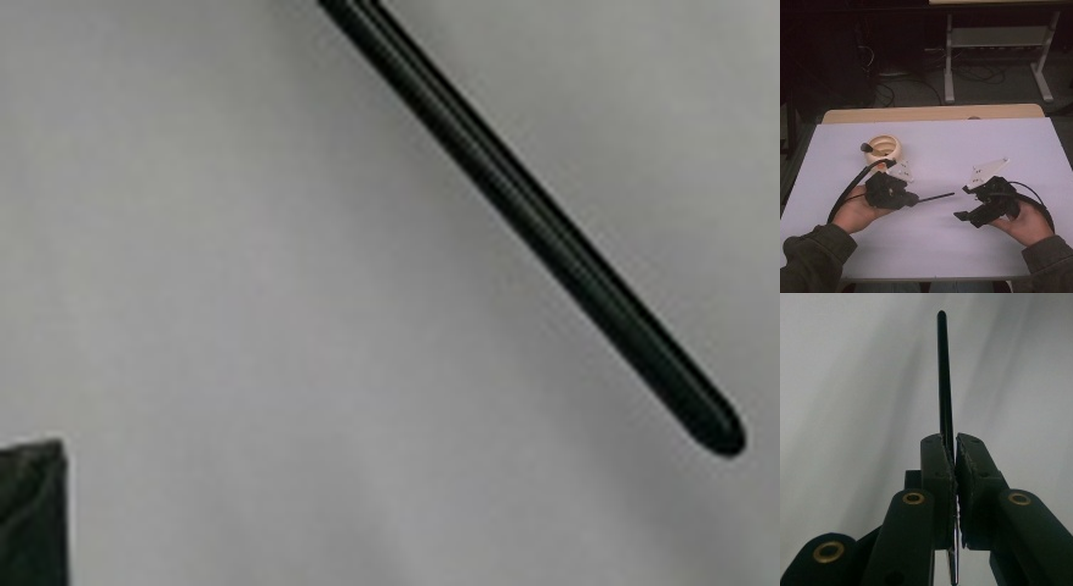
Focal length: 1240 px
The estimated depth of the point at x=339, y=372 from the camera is 21.3 cm.
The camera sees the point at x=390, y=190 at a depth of 23.4 cm.
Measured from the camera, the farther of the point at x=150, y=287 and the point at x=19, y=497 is the point at x=150, y=287.
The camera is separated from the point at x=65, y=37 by 24.9 cm.
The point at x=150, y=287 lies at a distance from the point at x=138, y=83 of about 4.7 cm.
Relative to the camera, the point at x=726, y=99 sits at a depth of 25.0 cm.
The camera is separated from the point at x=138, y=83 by 24.4 cm.
